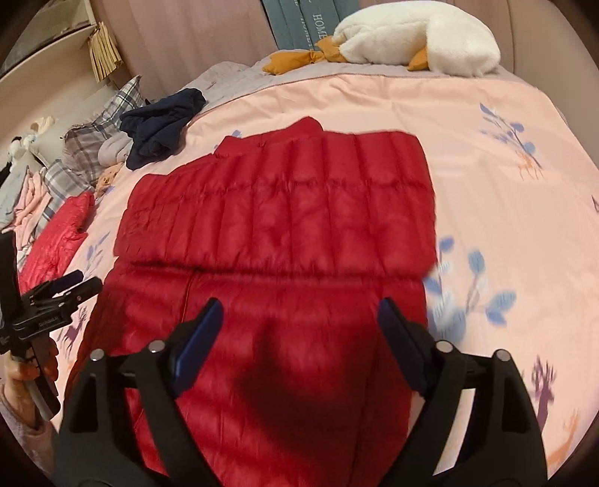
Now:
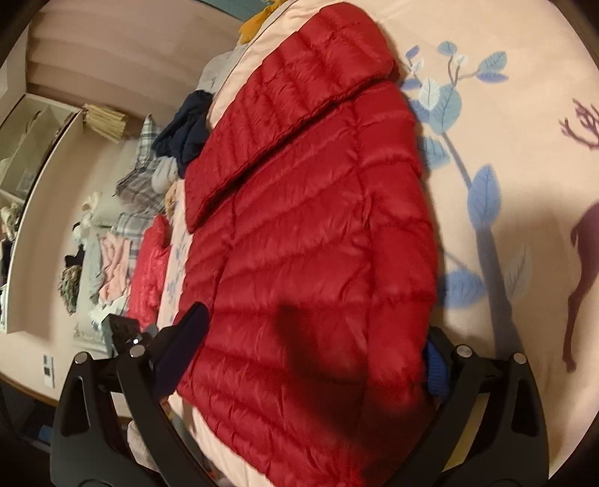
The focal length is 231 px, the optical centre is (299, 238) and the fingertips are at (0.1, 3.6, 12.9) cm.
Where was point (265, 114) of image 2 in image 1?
[278, 225]
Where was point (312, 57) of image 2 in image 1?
[361, 194]
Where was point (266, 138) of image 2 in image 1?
[268, 261]
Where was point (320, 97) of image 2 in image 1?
[354, 263]
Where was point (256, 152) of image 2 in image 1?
[248, 266]
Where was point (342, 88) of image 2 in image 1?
[383, 272]
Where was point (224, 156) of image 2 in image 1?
[202, 231]
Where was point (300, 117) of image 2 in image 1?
[321, 269]
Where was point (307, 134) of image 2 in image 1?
[317, 285]
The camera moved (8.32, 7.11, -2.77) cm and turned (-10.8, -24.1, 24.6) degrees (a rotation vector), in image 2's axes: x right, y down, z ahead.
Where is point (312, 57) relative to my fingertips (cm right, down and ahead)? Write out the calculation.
Match in image 1: (361, 194)
Lens distortion: noticeable, but triangulation still works here
Corrected for the turn = (361, 194) rotated by (10.8, 24.1, -24.6) degrees = (448, 77)
Shift in x = 448 - 312 = 136 px
Pixels from centre = 448 - 299 = 149 px
Depth = (focal length * move right - pixels from centre * move ahead) / shift = (231 * 8.32 - 149 * (-2.77)) / 136 = (1921.92 - (-412.73)) / 136 = 2334.65 / 136 = 17.2 cm
Right of the camera: about 1.2 cm
Down from the camera: about -17.5 cm
From the fingertips = (right, down, depth) - fingertips = (1.2, -17.5, 17.2) - (0.1, 3.6, 12.9) = (1.1, -21.1, 4.3) cm
Would the fingertips close on that exact spot? no
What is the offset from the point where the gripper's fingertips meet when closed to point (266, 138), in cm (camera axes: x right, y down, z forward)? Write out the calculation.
Match in image 1: (268, 261)
Lens distortion: small
Corrected for the turn = (268, 261) rotated by (10.8, 24.1, -24.6) degrees = (368, 208)
Shift in x = 368 - 266 = 102 px
Pixels from centre = 368 - 299 = 69 px
Depth = (focal length * move right - pixels from centre * move ahead) / shift = (231 * 8.32 - 69 * (-2.77)) / 102 = (1921.92 - (-191.13)) / 102 = 2113.05 / 102 = 20.7 cm
Right of the camera: about -3.2 cm
Down from the camera: about -9.6 cm
From the fingertips = (right, down, depth) - fingertips = (-3.2, -9.6, 20.7) - (0.1, 3.6, 12.9) = (-3.3, -13.2, 7.8) cm
Would the fingertips close on that exact spot? no
